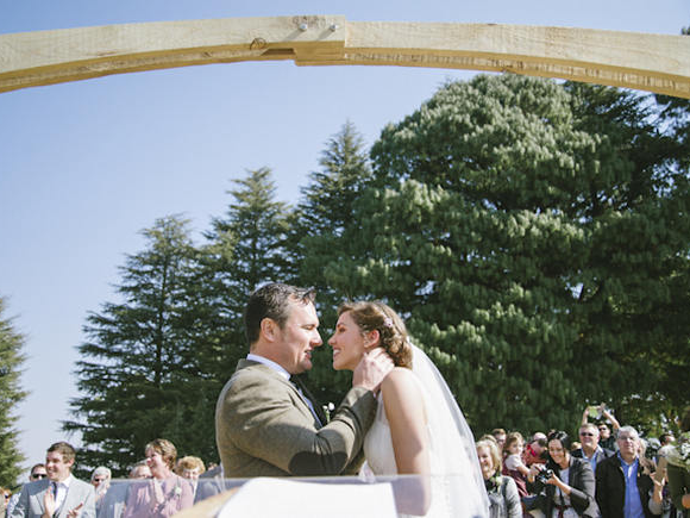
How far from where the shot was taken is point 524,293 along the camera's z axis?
1700cm

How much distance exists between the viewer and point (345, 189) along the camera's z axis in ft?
97.3

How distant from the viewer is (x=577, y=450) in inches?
384

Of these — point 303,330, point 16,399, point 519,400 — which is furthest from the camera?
point 16,399

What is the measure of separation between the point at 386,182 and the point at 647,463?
14074 millimetres

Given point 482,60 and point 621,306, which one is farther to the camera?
point 621,306

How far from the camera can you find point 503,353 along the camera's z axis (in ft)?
53.8

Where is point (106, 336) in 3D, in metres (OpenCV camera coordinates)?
(-12.36, 4.01, 31.57)

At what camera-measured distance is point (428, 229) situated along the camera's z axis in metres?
18.8

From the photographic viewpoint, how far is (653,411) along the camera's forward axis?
810 inches

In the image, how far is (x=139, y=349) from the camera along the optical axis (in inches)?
1236

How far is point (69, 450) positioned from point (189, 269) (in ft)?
87.0

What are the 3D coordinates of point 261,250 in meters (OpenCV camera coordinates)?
(-4.25, -0.42, 31.03)

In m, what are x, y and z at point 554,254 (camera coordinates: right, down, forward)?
(6.10, -0.14, 18.01)

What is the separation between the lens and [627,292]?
17567 millimetres

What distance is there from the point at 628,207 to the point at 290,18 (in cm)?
1927

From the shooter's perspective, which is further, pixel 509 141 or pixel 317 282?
pixel 317 282

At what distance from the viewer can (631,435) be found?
7600mm

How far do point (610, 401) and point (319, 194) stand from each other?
1737 cm

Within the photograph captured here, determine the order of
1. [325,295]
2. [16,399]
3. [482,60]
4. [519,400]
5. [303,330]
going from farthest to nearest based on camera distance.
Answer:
[16,399] > [325,295] > [519,400] > [482,60] > [303,330]

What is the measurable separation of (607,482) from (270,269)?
78.7 feet

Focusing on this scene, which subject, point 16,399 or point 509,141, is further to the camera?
point 16,399

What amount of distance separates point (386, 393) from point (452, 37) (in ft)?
6.48
